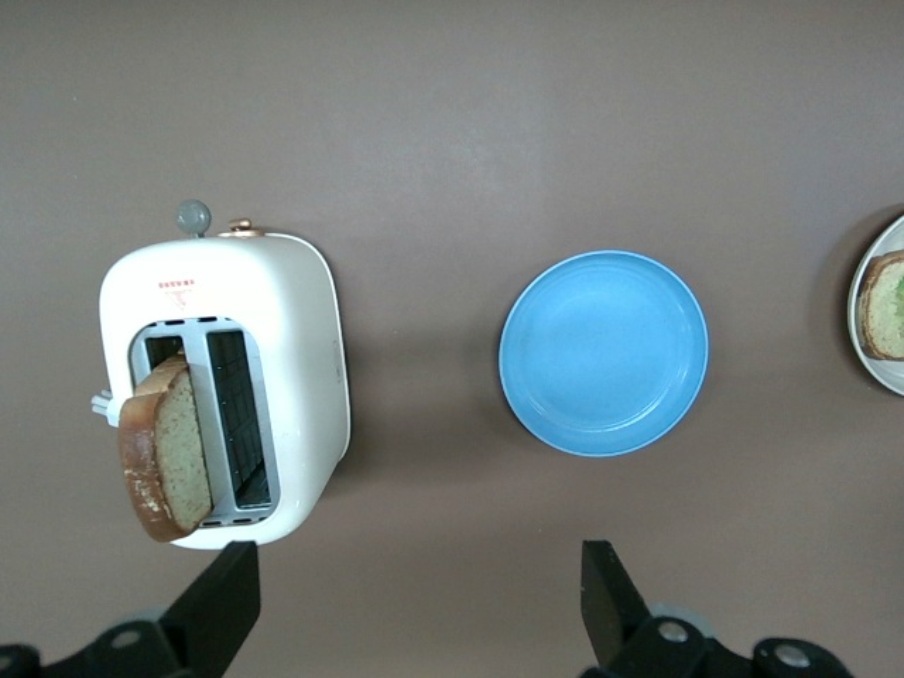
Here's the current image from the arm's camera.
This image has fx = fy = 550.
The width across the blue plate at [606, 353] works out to 19.8 cm.
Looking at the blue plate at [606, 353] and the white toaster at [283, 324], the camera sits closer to the white toaster.
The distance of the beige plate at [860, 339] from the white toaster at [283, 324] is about 52.7 cm.
